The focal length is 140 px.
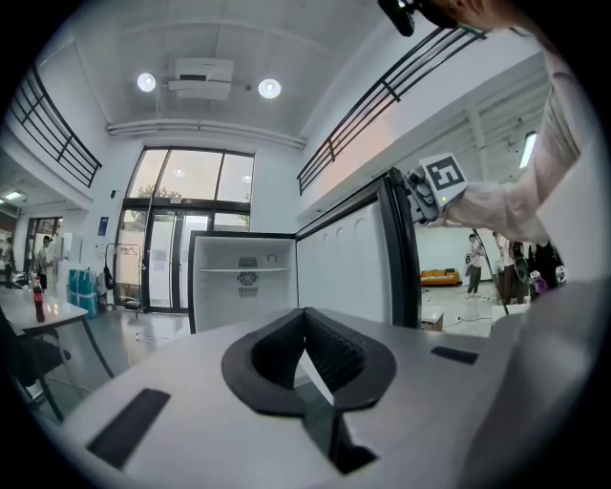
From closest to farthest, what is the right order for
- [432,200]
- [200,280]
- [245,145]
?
1. [432,200]
2. [200,280]
3. [245,145]

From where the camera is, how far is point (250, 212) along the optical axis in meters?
3.68

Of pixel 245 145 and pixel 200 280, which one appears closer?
pixel 200 280

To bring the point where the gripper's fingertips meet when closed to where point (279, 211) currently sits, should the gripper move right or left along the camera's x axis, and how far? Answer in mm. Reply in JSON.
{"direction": "left", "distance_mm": 710}

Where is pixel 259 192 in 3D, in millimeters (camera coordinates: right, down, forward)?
(-1260, -1318, 3843)

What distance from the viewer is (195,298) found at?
0.41m

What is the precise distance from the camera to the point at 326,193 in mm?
2752

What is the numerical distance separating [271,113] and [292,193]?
9.629 feet

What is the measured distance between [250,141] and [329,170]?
9.697ft

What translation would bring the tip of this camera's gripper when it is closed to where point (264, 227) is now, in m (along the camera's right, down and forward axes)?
(-1.052, -0.362, 3.646)

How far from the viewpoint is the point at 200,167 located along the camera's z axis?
347.5 centimetres

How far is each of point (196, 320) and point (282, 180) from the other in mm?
4340

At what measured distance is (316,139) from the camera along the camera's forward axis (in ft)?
11.86

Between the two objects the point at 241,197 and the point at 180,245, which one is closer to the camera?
the point at 180,245

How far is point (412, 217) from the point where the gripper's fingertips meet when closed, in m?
0.25

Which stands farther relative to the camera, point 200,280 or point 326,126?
point 326,126

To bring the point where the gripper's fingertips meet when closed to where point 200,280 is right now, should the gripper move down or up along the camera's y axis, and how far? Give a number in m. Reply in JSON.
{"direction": "down", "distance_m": 0.096}

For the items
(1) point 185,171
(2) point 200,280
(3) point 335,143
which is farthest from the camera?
(1) point 185,171

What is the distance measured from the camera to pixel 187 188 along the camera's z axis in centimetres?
323.7

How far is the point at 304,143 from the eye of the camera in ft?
14.15

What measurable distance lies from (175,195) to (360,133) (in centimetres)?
460.7

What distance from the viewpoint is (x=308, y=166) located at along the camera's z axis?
3781 millimetres

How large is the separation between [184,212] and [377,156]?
4.39 meters

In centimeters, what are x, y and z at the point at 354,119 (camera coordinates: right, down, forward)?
(94.2, -223.2, 215.2)

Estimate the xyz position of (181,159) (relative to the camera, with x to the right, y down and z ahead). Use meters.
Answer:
(-3.705, -2.440, 3.247)

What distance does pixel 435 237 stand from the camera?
7.038ft

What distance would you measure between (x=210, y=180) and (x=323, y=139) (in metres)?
3.30
